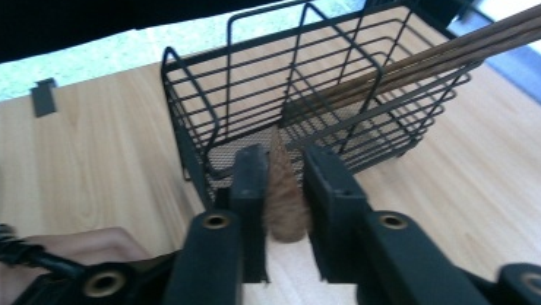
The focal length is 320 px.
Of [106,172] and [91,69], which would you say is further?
[91,69]

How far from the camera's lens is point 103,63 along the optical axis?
4.257 feet

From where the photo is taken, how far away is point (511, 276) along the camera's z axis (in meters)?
0.059

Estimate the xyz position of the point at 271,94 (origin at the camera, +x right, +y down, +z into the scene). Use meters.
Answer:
(0.000, -0.066, 0.363)

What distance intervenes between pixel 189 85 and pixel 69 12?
88.1 centimetres

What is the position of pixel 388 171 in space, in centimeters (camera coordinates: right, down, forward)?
(11.5, 1.9, 31.8)

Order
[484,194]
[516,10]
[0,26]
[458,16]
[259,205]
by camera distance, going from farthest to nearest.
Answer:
[458,16] → [516,10] → [0,26] → [484,194] → [259,205]

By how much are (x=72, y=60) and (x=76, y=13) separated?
0.393m

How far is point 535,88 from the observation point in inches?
55.52

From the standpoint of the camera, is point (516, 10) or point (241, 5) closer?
point (241, 5)

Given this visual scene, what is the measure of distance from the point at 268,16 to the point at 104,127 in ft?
4.405

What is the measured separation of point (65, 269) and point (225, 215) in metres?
0.093

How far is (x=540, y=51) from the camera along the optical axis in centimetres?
142.2

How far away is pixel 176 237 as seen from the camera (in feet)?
0.850

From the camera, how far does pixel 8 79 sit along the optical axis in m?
1.200

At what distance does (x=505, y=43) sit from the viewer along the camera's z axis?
202mm

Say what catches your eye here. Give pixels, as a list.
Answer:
- brown wooden utensil [287,197]

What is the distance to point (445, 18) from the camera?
1187mm
